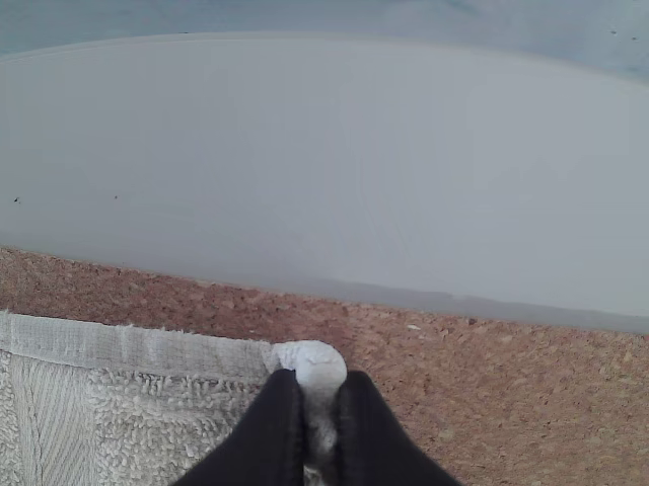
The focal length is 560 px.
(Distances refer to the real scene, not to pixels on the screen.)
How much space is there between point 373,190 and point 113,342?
64 mm

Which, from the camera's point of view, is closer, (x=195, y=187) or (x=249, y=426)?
(x=249, y=426)

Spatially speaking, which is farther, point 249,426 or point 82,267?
point 82,267

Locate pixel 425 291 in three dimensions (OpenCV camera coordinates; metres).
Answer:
(0.018, 0.007, 0.108)

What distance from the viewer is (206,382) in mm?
108

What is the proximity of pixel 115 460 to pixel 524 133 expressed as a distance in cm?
11.5

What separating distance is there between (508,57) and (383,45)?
1.08 inches

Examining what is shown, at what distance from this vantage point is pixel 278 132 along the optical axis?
114 millimetres

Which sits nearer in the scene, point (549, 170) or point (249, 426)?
point (249, 426)

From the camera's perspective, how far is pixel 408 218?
11.0 centimetres

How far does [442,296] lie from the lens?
4.25 inches

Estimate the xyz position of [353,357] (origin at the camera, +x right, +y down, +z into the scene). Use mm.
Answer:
(4, 20, 107)

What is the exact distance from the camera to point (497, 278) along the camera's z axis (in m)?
0.107

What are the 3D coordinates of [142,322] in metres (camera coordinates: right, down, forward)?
(-0.040, 0.014, 0.112)

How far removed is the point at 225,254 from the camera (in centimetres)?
11.4

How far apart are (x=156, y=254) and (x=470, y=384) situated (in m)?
0.070

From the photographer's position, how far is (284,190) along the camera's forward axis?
113mm

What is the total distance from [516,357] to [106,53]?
118mm

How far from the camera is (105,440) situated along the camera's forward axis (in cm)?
11.0

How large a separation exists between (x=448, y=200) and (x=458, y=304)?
0.021 meters

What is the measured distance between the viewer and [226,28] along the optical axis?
0.386 feet
